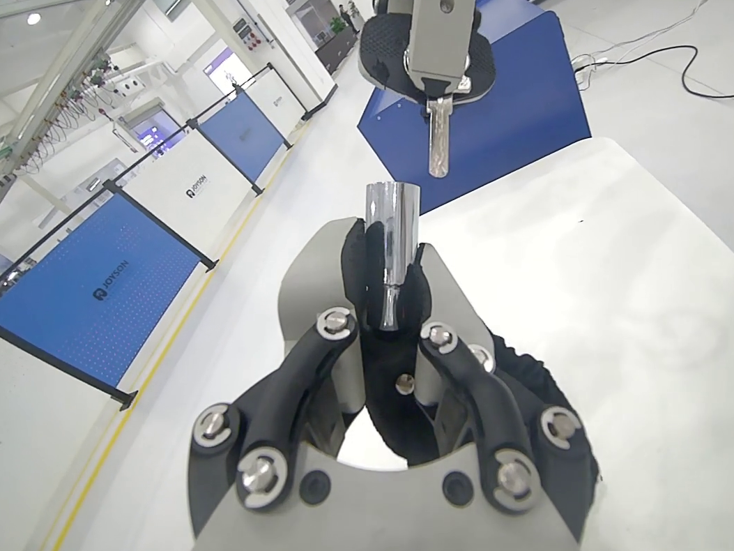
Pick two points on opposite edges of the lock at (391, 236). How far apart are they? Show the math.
True size ≈ 5.1 cm
Endpoints: (386, 329), (394, 182)
Size in the image = √((394 − 386)² + (329 − 182)²) = 147 px
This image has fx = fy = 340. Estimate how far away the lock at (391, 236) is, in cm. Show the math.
Distance = focal length × true size ÷ size in the image = 340 × 5.1 ÷ 147 = 11.8 cm
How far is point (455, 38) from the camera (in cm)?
11.8
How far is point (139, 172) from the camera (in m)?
3.242
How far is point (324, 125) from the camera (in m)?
5.147
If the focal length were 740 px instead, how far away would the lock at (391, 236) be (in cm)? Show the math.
Distance = focal length × true size ÷ size in the image = 740 × 5.1 ÷ 147 = 25.7 cm
